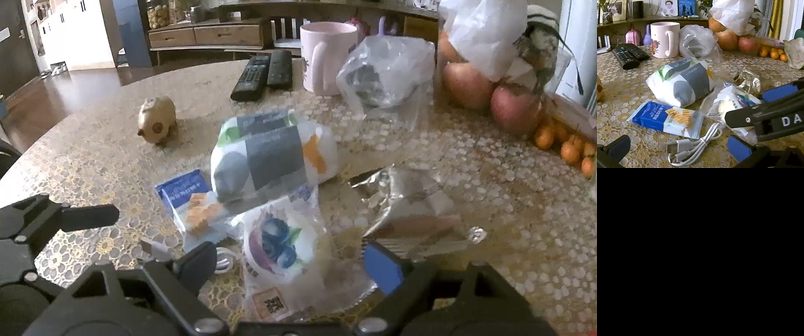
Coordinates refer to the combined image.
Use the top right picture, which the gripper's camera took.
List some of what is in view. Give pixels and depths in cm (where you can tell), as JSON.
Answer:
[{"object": "pink mug", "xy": [665, 40], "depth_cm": 37.5}, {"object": "crumpled silver wrapper", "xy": [748, 82], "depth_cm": 25.5}, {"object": "clear plastic bag", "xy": [699, 44]}, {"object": "white-and-grey bag", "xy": [683, 82], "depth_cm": 22.5}, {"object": "blue cracker packet", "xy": [667, 119], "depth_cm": 18.4}, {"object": "white bag", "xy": [733, 1], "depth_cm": 38.5}]

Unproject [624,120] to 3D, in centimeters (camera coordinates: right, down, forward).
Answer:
(-10.7, 5.1, 19.1)

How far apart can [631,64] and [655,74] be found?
0.454 feet

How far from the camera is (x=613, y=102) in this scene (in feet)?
0.734

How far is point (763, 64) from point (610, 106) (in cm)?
43.9

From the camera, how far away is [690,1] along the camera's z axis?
1.664 m

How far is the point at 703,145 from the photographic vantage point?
0.529 ft

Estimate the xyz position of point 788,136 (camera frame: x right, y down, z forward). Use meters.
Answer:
(0.137, 0.075, 0.194)

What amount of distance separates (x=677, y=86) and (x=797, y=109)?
0.549 ft

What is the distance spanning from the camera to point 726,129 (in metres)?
0.194

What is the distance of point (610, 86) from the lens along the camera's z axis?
265 mm

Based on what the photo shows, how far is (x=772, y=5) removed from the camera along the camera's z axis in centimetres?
138.3

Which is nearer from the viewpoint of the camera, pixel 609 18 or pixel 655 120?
pixel 655 120

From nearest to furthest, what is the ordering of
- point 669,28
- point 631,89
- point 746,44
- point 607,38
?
1. point 631,89
2. point 669,28
3. point 746,44
4. point 607,38

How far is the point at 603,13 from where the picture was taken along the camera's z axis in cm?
131.6

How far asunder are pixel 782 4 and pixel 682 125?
1.843 metres

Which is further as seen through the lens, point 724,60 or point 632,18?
point 632,18

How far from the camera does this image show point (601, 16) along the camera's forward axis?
53.13 inches
